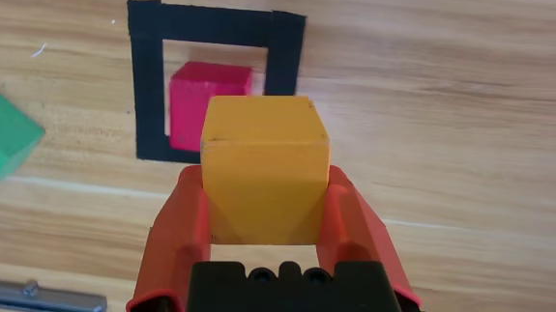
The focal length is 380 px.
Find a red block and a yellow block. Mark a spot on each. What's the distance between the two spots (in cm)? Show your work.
Red block: at (198, 81), depth ~ 19.4 cm
Yellow block: at (264, 144), depth ~ 11.8 cm
Offset across the image ~ 4.6 cm
Depth offset = 19.4 - 11.8 = 7.6 cm
Straight-line distance = sqrt(offset across the image**2 + depth offset**2) = sqrt(4.6**2 + 7.6**2) = 8.9 cm
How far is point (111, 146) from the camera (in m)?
0.260
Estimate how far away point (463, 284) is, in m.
0.288
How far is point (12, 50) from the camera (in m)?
0.235
